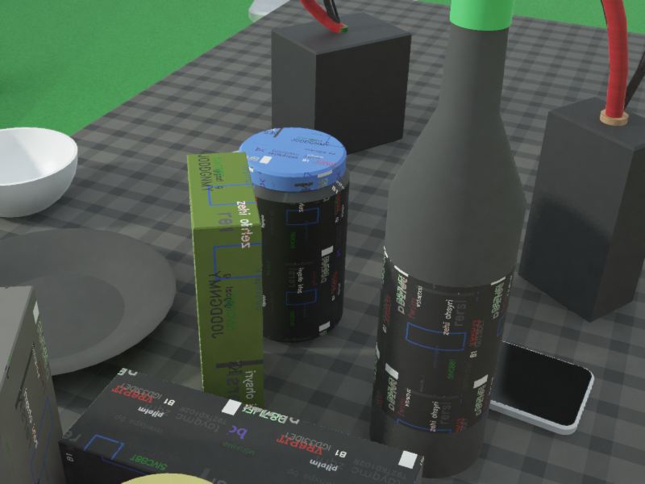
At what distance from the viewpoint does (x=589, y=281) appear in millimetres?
653

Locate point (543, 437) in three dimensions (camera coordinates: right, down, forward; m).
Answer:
(0.150, 0.132, 0.561)

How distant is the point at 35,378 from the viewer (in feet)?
1.372

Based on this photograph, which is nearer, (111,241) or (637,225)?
(637,225)

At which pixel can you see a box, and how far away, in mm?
(227, 276), 475 mm

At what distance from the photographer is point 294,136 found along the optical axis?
23.83 inches

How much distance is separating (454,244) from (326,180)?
0.157m

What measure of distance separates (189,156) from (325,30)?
1.314 feet

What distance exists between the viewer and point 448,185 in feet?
1.396

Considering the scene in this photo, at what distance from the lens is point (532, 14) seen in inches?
146.17

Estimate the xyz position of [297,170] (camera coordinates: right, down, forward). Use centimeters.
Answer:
(-1.7, -4.8, 56.1)

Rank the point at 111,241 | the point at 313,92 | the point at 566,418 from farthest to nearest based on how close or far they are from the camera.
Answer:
the point at 313,92
the point at 111,241
the point at 566,418

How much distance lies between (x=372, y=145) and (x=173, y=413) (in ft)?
1.675

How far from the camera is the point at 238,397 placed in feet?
1.726

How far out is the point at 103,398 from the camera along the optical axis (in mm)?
488

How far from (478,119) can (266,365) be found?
0.908ft

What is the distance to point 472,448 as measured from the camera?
1.727 ft

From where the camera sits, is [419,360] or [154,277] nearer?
[419,360]
